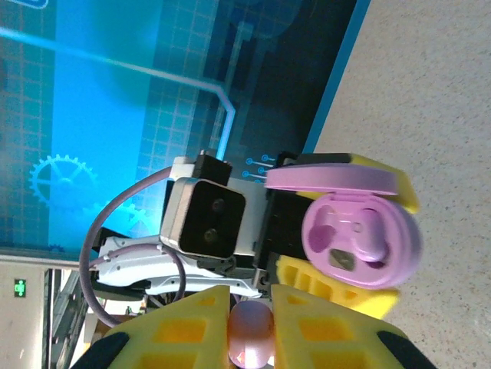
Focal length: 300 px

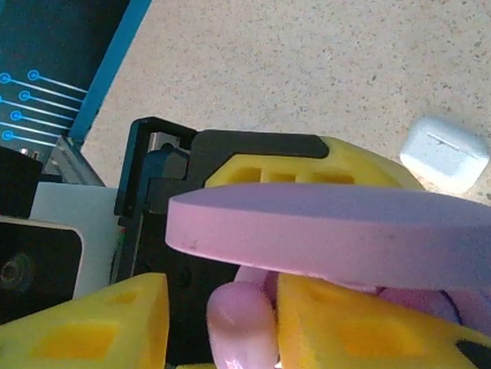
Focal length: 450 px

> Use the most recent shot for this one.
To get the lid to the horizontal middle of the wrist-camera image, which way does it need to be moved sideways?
Left.
